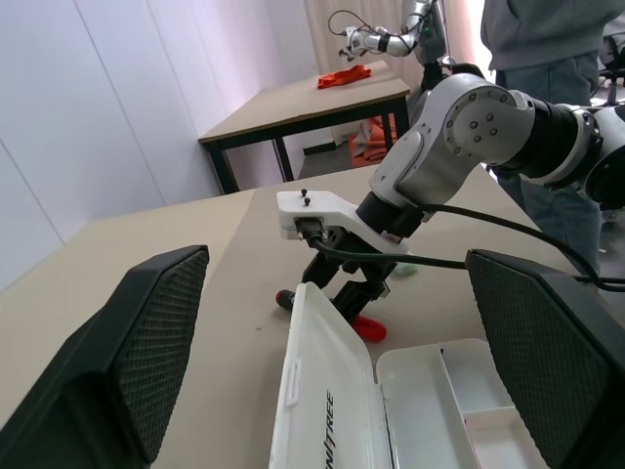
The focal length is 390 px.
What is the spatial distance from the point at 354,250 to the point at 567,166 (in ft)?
0.565

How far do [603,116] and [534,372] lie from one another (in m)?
0.304

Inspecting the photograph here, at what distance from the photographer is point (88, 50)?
2.819ft

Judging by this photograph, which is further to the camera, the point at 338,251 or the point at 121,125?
the point at 121,125

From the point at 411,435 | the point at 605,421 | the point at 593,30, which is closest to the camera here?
the point at 605,421

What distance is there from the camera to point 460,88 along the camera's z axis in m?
0.268

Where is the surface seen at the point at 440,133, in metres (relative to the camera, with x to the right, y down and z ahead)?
(0.091, -0.073, 0.273)

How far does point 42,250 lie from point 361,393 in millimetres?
690

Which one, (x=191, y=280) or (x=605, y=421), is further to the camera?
(x=191, y=280)

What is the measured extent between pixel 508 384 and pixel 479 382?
0.210m

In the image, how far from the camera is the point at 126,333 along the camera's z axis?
61 mm

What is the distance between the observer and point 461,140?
276 mm

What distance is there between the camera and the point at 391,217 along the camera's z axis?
0.310 m

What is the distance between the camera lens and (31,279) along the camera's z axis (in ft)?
2.134

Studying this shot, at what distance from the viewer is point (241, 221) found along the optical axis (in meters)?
0.662

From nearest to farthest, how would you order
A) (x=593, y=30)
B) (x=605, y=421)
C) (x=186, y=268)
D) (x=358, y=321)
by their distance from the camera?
(x=605, y=421), (x=186, y=268), (x=358, y=321), (x=593, y=30)

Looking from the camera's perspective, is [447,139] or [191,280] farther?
[447,139]

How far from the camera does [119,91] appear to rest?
3.062 ft

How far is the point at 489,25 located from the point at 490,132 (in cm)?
93.7

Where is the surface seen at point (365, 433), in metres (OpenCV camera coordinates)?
(0.035, 0.128, 0.250)

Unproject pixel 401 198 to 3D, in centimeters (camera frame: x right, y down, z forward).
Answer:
(7.0, -2.9, 30.2)

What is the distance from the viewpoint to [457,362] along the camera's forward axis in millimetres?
286

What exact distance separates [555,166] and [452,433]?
0.683 feet
